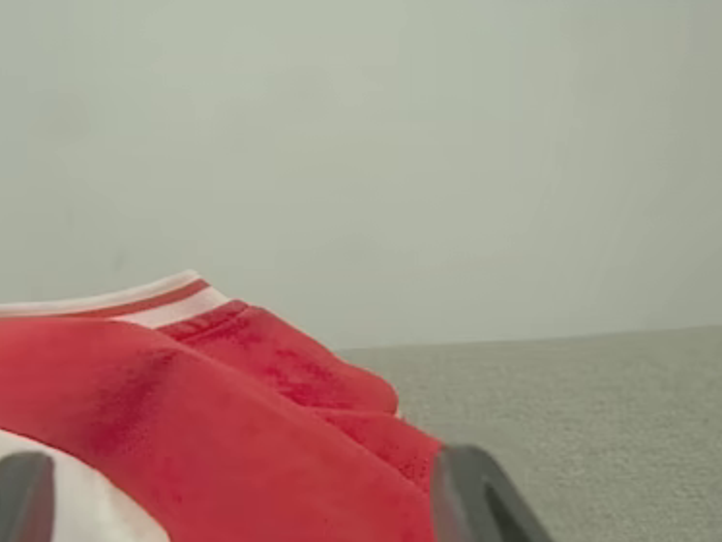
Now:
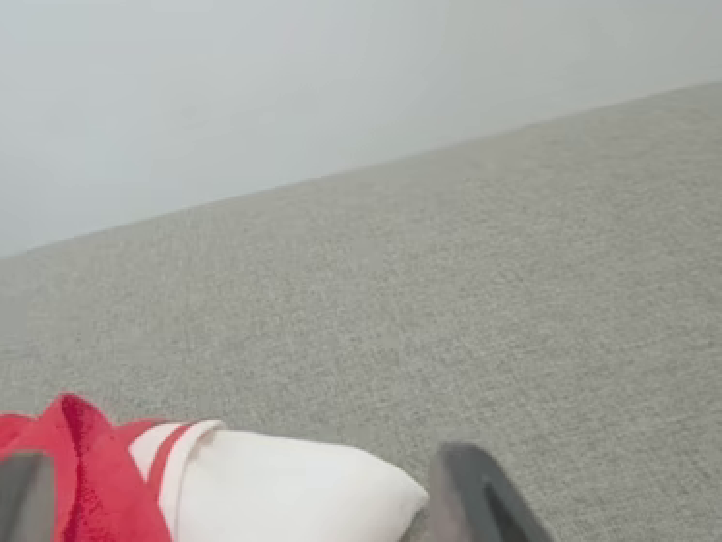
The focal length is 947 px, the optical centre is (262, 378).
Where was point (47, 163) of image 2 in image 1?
[222, 272]
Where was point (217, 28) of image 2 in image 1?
[407, 177]
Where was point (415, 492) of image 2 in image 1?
out of view
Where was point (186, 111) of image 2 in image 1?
[362, 247]
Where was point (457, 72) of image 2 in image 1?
[630, 254]
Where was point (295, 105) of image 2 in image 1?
[466, 259]
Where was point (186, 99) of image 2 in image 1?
[364, 236]
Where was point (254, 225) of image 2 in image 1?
[432, 383]
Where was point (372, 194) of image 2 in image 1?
[549, 373]
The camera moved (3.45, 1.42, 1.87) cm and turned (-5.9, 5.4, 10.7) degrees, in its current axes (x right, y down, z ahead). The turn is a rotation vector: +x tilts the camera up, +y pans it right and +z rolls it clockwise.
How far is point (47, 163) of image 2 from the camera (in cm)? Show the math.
Same point in image 1: (222, 272)
Lens distortion: small
Without the rotation = (222, 272) rotated by (5.9, -5.4, -10.7) degrees = (102, 189)
Disparity in x = 102 − 47 = 55 px
Pixels from centre = 102 − 262 = -160 px
Depth = (focal length × move right − pixels from centre × move ahead) ÷ disparity = (947 × 3.45 − (-160) × 1.87) ÷ 55 = (3267.15 − (-299.2)) ÷ 55 = 3566.35 ÷ 55 = 64.8 cm
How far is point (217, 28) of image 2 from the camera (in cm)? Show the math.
Same point in image 1: (407, 177)
Lens distortion: small
Without the rotation = (407, 177) rotated by (5.9, -5.4, -10.7) degrees = (270, 59)
Disparity in x = 270 − 217 = 53 px
Pixels from centre = 270 − 262 = 8 px
Depth = (focal length × move right − pixels from centre × move ahead) ÷ disparity = (947 × 3.45 − 8 × 1.87) ÷ 53 = (3267.15 − 14.96) ÷ 53 = 3252.19 ÷ 53 = 61.4 cm
